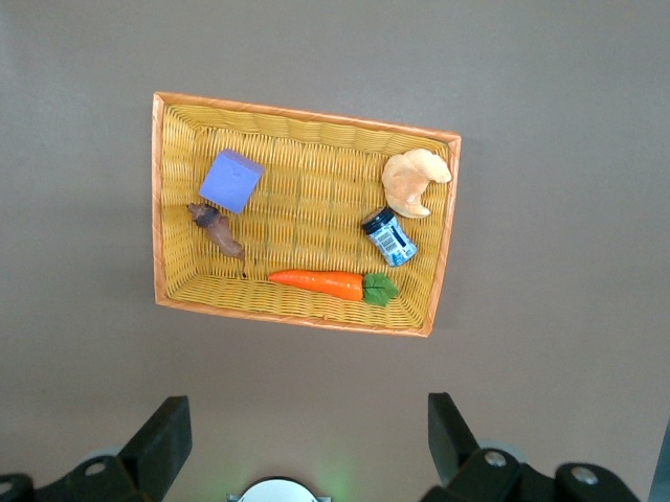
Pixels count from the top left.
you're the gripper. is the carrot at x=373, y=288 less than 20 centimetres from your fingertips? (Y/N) N
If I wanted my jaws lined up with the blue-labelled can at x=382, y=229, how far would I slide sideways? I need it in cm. Right: 7.7 centimetres
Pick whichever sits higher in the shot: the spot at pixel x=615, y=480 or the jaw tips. The jaw tips
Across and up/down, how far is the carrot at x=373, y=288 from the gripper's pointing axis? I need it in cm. Right: 6.7 centimetres; down: 4.2 centimetres
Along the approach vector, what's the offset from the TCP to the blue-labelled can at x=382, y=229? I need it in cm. About 40.4 centimetres
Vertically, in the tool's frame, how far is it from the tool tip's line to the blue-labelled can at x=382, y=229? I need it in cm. Up: 4.5 centimetres
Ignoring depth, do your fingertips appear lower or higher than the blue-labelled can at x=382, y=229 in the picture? Lower
